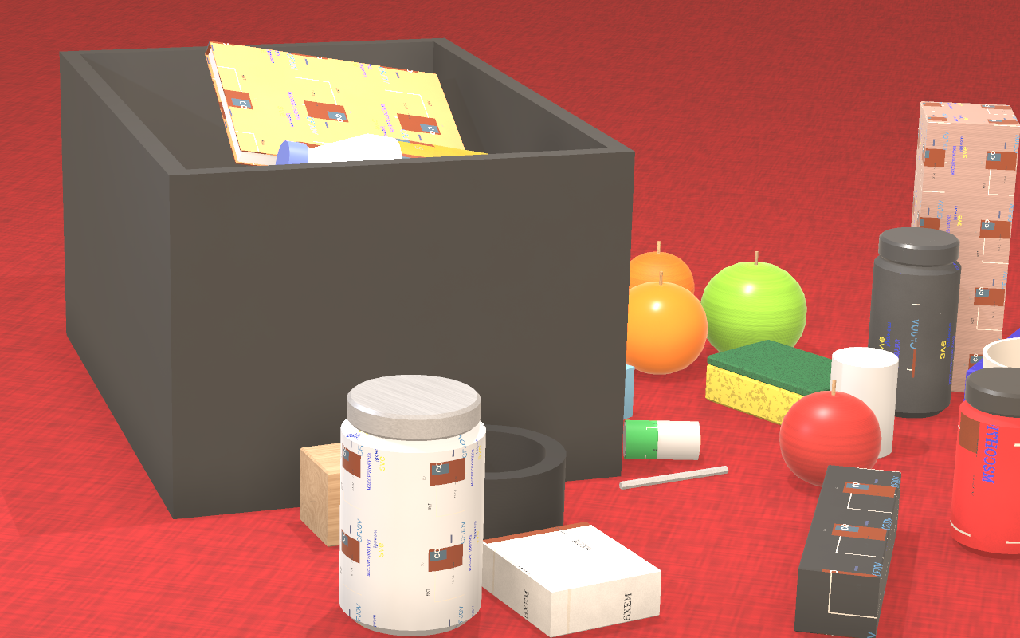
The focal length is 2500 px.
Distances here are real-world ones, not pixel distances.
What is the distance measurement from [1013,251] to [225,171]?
956 mm

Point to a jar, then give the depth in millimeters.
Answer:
(917, 314), 1759 millimeters

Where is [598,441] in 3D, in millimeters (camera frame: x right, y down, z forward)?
(58, 80, 1644)

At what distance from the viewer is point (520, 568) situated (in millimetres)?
1426

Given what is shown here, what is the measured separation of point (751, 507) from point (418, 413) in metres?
0.325

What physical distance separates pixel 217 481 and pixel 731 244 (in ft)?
2.591

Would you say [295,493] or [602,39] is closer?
[295,493]

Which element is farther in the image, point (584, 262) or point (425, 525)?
point (584, 262)

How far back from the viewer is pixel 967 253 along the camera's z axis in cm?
181.6

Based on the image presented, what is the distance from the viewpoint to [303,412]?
1.569m

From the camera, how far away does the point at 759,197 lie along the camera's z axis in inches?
94.68

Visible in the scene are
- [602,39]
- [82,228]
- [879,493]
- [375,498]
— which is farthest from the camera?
[602,39]

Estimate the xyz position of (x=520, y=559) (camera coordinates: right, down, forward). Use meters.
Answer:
(0.006, 0.138, 1.439)

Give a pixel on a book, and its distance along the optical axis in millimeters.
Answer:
(321, 101), 1795 millimeters

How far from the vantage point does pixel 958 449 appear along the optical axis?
153.8 cm

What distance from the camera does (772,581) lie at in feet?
4.893

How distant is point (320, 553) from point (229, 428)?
0.104m

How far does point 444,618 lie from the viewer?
4.585ft

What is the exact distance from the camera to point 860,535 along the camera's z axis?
1461mm
